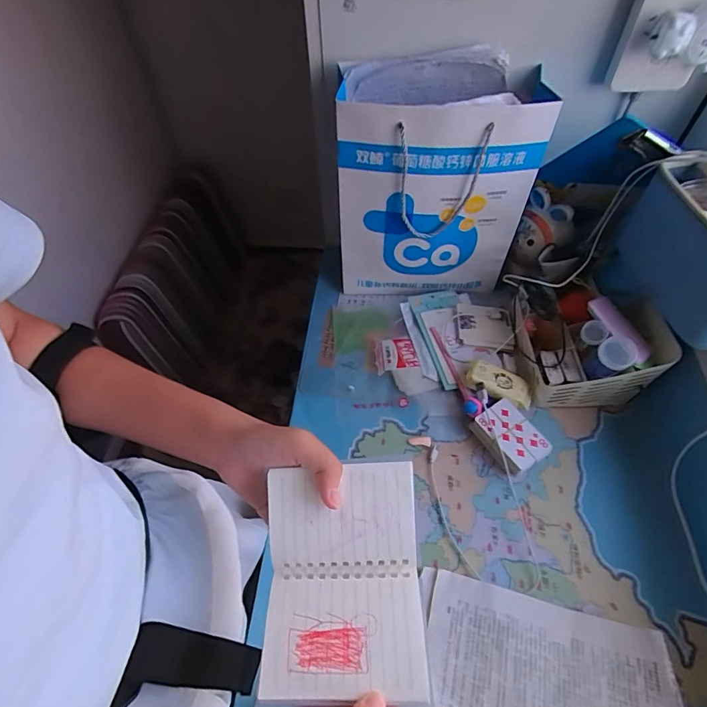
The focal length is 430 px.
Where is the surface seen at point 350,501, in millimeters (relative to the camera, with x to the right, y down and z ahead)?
(-2, 106, 306)

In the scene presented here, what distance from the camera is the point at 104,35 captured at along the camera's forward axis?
106.4 centimetres

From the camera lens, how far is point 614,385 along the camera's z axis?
564mm

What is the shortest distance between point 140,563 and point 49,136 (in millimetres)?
1244

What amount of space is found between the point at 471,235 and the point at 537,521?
0.40 m

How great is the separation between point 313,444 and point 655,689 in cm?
43.0

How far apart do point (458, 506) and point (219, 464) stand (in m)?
0.34

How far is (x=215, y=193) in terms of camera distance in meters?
1.47

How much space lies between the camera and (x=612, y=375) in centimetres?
53.9

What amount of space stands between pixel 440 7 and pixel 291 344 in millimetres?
1145

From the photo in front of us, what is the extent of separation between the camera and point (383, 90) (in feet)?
1.89

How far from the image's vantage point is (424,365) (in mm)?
646

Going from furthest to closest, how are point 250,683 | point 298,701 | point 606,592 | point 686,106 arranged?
1. point 686,106
2. point 606,592
3. point 250,683
4. point 298,701

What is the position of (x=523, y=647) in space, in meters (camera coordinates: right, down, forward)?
(0.176, 0.303, 0.442)

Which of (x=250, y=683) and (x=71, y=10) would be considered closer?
(x=250, y=683)

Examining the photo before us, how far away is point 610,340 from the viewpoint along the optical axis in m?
0.52

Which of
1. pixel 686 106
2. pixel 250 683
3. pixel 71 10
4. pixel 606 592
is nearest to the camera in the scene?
pixel 250 683

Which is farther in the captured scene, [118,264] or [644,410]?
[118,264]

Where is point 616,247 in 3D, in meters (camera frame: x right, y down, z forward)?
(0.383, -0.154, 0.624)

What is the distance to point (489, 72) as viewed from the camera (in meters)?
0.53

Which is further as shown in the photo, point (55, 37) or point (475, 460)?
point (55, 37)

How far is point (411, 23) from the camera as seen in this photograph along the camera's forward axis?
0.59 metres

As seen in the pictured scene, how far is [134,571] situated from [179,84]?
133.7 centimetres
